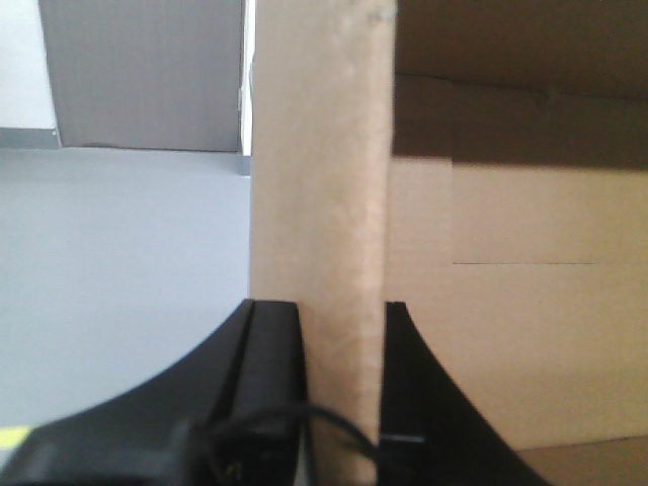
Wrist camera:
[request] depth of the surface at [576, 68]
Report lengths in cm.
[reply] Estimated at 32.6 centimetres.
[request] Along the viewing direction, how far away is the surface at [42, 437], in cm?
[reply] 6.0 centimetres from the camera.
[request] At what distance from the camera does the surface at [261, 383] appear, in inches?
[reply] Maybe 3.3 inches.
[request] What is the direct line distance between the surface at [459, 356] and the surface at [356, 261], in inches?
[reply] ~11.6 inches
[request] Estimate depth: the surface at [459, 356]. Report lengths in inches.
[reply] Approximately 13.8 inches.
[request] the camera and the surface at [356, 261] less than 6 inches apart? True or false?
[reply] True
